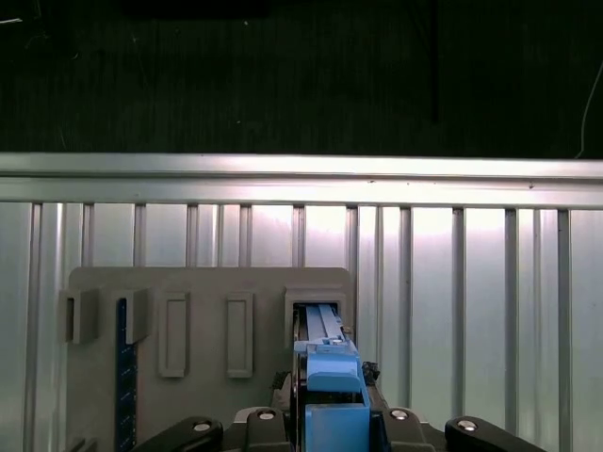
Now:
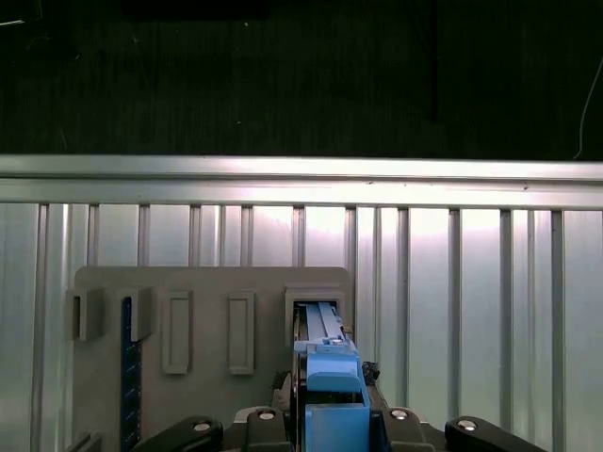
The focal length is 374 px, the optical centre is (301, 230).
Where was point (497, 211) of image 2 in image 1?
[501, 210]
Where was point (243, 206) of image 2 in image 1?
[242, 205]
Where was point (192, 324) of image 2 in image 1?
[189, 326]
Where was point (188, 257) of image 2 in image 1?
[186, 258]
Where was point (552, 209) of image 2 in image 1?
[558, 208]
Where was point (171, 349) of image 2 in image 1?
[168, 352]
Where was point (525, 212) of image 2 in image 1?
[530, 211]
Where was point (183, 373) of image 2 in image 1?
[180, 376]
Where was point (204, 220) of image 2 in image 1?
[202, 220]
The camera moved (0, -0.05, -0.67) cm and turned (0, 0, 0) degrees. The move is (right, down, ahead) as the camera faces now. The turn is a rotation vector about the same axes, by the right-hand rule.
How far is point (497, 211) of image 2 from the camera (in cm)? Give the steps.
In image 1: (501, 210)
Lens distortion: small
With the camera's turn undone = (501, 210) rotated by (0, 0, 0) degrees = (501, 210)
Shift in x = 501 - 497 = 4 px, too small to triangulate
Depth ≈ 28.6 cm
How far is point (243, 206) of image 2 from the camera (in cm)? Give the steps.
In image 1: (242, 205)
Lens distortion: small
With the camera's turn undone = (242, 205) rotated by (0, 0, 0) degrees = (242, 205)
Shift in x = 242 - 243 = -1 px, too small to triangulate
Depth ≈ 28.6 cm
